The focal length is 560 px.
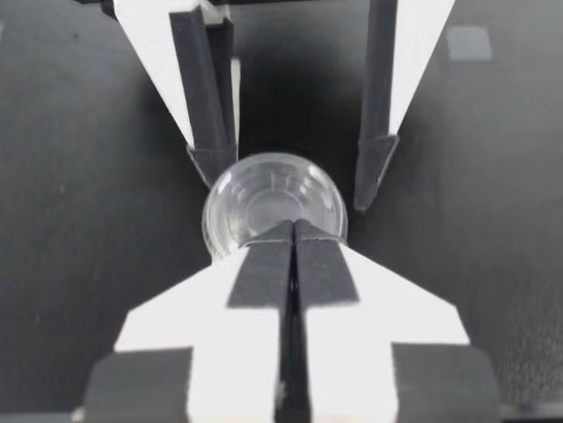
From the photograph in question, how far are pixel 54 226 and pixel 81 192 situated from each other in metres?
0.016

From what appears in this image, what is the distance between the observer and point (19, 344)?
0.190 metres

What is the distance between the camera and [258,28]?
0.236 metres

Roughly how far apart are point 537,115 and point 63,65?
0.632 ft

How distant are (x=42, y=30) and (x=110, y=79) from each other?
40mm

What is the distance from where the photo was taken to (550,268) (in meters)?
0.200

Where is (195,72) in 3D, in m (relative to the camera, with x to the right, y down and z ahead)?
(-0.029, -0.038, 0.157)

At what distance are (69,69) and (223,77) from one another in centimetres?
9.0

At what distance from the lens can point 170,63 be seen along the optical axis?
0.156 m

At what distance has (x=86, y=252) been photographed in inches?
7.95

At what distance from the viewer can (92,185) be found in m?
0.212

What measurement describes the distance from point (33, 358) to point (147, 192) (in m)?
0.069

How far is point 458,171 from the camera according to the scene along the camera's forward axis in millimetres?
212

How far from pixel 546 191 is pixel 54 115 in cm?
19.2

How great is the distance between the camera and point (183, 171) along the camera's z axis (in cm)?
21.4

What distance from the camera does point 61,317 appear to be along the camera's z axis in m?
0.194

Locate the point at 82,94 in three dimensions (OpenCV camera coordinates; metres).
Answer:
(-0.088, -0.046, 0.226)

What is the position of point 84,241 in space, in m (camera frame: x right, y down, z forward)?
(-0.078, 0.012, 0.203)
